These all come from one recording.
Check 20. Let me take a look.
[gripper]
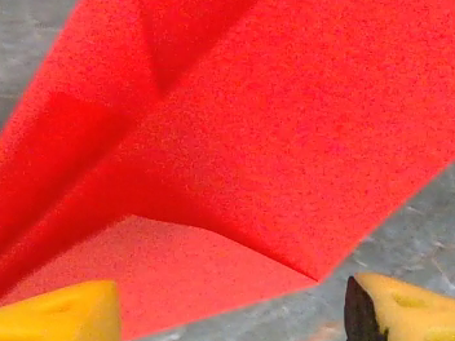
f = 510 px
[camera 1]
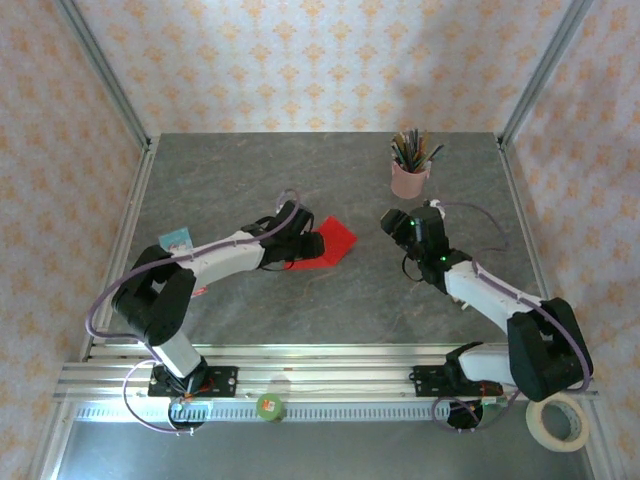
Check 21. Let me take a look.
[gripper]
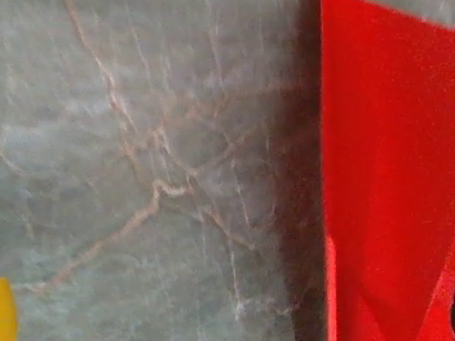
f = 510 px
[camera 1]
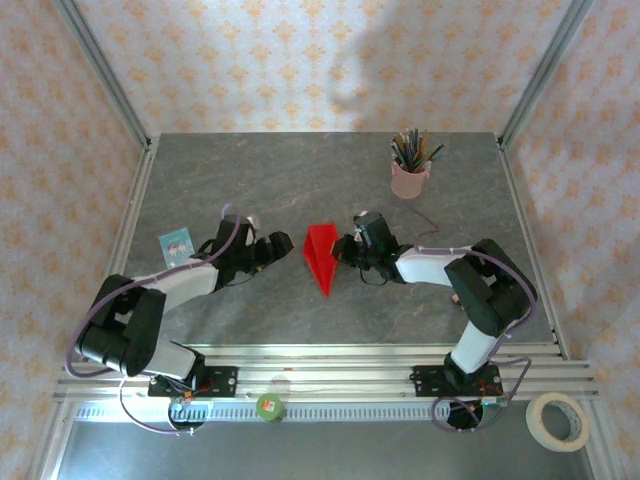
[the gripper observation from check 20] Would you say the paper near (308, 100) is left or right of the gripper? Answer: right
